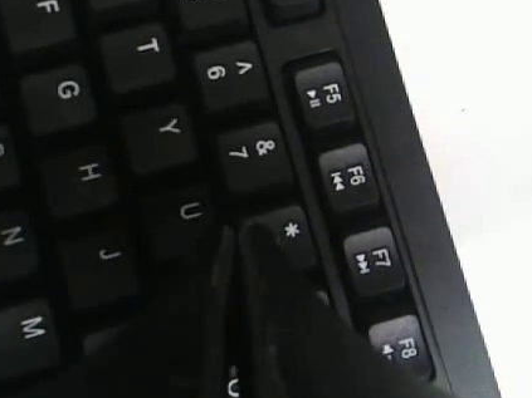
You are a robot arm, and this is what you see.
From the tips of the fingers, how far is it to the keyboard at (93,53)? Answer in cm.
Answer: 6.2
